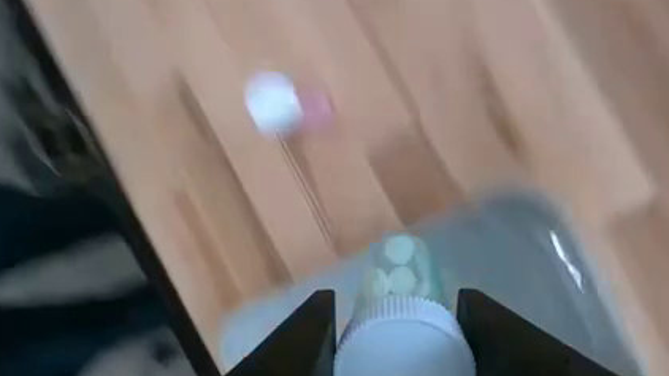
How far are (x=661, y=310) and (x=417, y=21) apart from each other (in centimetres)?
21.3

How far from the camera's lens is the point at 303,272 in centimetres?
35.3

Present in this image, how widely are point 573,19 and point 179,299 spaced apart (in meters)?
0.328

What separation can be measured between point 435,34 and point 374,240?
0.428 ft

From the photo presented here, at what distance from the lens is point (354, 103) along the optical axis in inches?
12.96

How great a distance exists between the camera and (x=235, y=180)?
37.0 cm

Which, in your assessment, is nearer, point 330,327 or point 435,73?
point 330,327

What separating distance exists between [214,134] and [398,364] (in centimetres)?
31.0

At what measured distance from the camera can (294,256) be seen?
1.165 ft

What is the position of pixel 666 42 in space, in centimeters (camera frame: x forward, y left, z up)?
(25.9, -16.9, 7.4)

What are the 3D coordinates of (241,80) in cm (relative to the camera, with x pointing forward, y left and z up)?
(36.1, 6.3, 7.3)

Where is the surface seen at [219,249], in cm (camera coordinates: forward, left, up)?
(37.9, 8.4, -4.6)

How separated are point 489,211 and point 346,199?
3.59 inches

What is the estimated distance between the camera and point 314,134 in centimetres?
34.2

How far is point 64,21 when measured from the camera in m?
0.422

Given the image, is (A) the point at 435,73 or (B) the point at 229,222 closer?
(A) the point at 435,73

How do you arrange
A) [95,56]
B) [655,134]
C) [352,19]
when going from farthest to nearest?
[95,56]
[352,19]
[655,134]

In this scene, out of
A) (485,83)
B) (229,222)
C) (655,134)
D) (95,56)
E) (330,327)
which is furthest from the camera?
(95,56)

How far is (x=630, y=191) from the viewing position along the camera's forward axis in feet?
0.884

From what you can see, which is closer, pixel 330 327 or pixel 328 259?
pixel 330 327

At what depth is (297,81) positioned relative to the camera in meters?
0.344

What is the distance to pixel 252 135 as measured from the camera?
0.361 metres

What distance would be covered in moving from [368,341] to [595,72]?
24.5 cm
